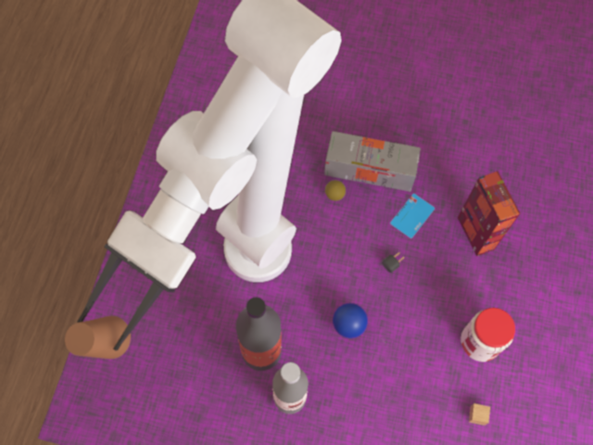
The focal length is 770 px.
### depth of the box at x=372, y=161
5.1 ft

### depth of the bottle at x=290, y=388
4.1 ft

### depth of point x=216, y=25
5.7 ft

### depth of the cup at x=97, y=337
3.6 ft

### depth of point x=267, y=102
3.3 ft

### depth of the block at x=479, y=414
4.6 ft

